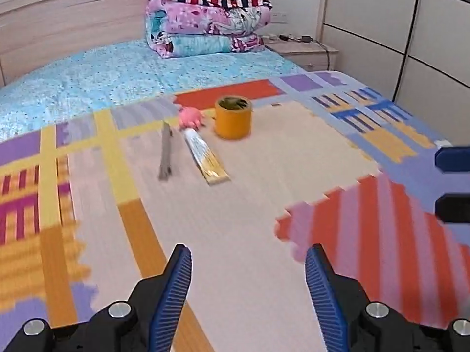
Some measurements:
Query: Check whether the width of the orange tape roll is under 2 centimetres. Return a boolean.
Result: False
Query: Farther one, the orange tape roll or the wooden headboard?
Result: The wooden headboard.
